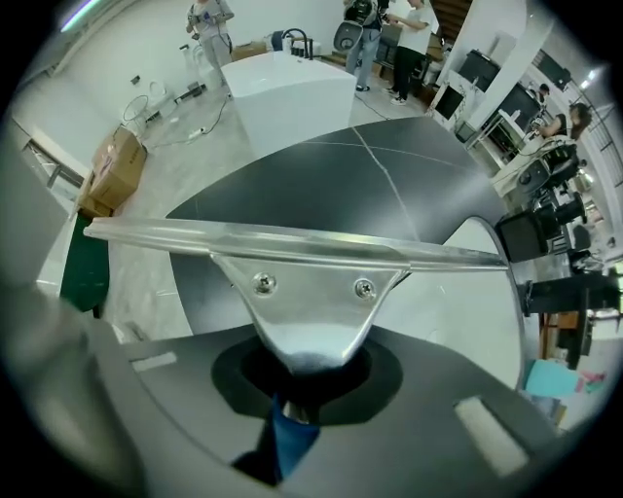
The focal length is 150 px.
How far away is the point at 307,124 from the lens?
886 millimetres

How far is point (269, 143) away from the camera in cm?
93.6

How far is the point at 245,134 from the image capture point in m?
1.205

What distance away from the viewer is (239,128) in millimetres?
1244

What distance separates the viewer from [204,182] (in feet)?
3.497

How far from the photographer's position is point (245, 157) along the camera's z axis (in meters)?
1.120

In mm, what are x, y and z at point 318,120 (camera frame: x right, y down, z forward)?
(43, -907, 880)

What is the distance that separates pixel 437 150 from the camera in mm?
180

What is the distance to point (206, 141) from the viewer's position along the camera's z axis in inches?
48.14

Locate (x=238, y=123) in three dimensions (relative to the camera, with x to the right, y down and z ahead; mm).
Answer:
(-841, -1385, 1281)

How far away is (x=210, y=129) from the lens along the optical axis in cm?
128.6
